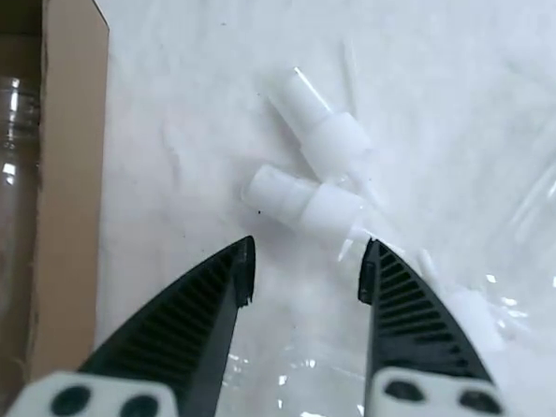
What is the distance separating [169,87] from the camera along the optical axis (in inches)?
6.94

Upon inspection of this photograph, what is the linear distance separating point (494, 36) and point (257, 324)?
0.164 m

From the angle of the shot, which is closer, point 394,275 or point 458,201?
point 394,275

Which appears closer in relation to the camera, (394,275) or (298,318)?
(394,275)

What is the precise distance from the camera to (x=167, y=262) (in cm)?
16.4

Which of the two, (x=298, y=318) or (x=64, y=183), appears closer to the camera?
(x=64, y=183)

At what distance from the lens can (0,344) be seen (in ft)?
0.499

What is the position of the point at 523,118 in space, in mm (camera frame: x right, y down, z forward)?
(107, -39, 183)

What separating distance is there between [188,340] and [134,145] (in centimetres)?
10.2

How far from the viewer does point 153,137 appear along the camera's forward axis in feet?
0.565

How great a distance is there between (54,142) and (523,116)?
18.2 cm

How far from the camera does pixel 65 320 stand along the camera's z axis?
0.128 m

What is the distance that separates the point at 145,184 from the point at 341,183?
78mm

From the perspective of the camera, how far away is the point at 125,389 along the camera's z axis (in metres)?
0.076

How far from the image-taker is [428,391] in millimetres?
78

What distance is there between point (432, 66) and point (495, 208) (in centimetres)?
6.7

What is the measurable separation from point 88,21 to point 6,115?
0.054 metres

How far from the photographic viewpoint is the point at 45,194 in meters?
0.113

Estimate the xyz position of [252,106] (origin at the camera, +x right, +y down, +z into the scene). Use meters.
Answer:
(-0.011, -0.043, 0.177)

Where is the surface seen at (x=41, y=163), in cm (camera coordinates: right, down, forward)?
(-6.2, -1.2, 11.2)

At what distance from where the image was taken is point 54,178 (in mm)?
120

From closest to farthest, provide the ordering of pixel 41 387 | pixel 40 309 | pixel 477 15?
1. pixel 41 387
2. pixel 40 309
3. pixel 477 15

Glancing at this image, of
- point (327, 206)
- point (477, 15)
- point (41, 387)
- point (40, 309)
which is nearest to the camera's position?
point (41, 387)
